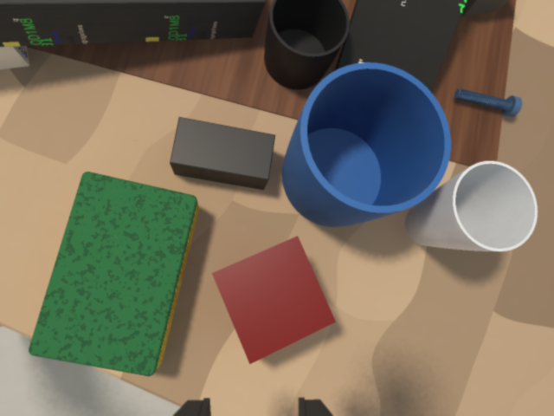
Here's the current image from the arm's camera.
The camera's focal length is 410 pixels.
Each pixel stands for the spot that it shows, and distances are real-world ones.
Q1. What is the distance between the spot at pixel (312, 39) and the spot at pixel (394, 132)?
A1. 100 mm.

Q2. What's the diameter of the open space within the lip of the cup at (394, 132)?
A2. 73 mm.

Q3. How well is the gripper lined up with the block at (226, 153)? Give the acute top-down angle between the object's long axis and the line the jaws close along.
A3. 9 degrees.

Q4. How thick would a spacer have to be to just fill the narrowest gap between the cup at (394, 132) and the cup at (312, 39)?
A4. 26 mm.

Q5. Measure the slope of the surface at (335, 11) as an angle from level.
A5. 90 degrees.

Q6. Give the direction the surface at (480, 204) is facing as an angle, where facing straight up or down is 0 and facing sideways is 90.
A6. 83 degrees.

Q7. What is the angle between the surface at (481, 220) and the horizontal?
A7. 83 degrees.

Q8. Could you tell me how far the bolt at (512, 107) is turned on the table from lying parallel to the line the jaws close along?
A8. 10 degrees.

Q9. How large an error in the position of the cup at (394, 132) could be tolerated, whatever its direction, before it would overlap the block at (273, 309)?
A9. 20 mm.

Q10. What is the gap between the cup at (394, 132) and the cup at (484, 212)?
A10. 12 mm.

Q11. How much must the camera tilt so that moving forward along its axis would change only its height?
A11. 13 degrees.

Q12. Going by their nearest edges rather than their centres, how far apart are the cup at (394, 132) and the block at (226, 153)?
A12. 8 mm.

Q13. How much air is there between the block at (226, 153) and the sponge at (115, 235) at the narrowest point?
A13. 16 mm.

